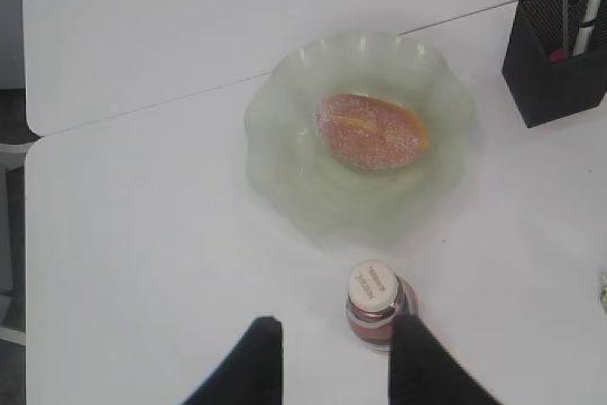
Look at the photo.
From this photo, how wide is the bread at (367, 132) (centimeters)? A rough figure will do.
6

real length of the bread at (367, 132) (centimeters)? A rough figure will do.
11

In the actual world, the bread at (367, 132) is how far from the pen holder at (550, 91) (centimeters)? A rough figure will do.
16

